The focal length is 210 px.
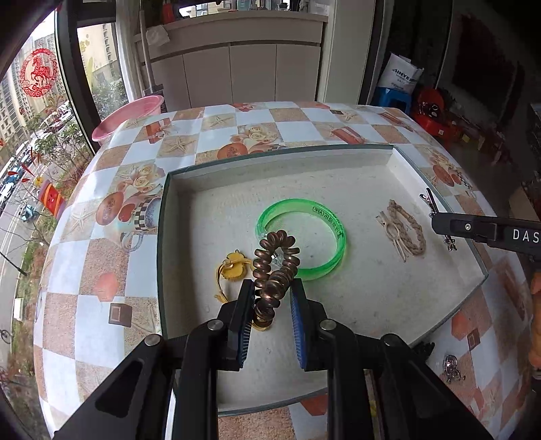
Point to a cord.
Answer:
[233, 267]

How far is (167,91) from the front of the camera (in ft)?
3.283

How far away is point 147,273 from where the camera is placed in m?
0.161

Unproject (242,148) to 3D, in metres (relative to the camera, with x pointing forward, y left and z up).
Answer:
(0.271, 0.042, 0.115)

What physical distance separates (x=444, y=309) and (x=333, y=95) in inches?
55.55

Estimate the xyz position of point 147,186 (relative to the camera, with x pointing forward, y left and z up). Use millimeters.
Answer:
(222, 155, 56)

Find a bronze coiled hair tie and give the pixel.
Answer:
(276, 267)

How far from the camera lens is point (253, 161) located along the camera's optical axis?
21.0 centimetres

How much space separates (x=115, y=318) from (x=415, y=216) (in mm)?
330

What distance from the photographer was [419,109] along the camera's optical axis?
121.0 centimetres

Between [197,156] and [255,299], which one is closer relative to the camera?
[255,299]

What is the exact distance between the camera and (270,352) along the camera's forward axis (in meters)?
0.131

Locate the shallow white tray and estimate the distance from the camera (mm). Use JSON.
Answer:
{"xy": [355, 186], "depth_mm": 228}

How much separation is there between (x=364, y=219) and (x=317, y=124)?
0.214 metres

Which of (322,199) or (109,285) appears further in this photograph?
(322,199)

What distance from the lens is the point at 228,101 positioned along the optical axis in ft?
3.936

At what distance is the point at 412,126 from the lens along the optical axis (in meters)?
0.370

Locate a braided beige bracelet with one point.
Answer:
(411, 234)

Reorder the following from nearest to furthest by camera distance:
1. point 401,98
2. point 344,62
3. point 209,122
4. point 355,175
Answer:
1. point 355,175
2. point 209,122
3. point 344,62
4. point 401,98

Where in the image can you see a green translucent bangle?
(325, 267)

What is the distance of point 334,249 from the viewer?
18.0 centimetres

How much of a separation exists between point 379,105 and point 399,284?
1.620m
